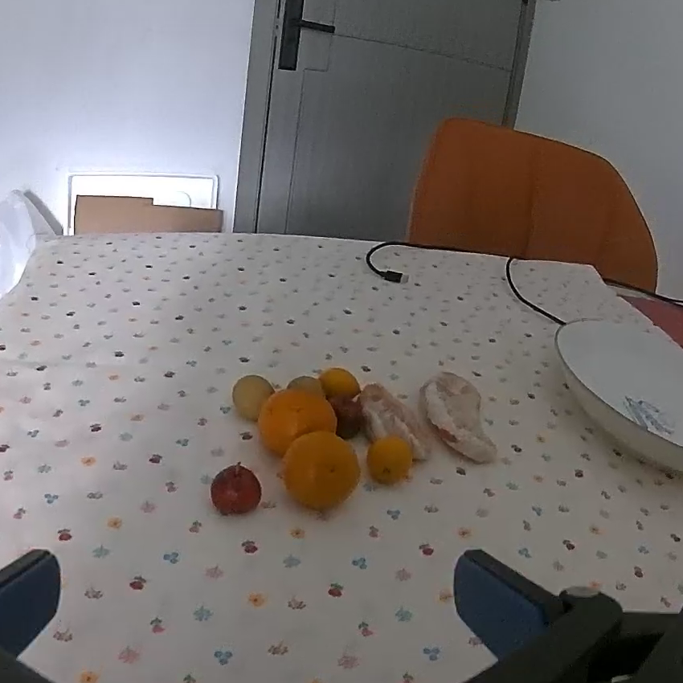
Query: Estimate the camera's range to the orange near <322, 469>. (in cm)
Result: The orange near <322, 469> sits about 29.1 cm away.
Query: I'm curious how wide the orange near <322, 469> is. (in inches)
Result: I'd put it at 1.5 in.
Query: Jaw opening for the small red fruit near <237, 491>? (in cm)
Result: I'd put it at 2.5 cm.
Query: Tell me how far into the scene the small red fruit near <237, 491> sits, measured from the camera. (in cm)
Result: Around 29.2 cm.
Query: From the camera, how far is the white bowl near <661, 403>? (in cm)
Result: It's about 43.3 cm away.
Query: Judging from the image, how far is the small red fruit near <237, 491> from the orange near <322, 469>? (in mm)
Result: 43 mm
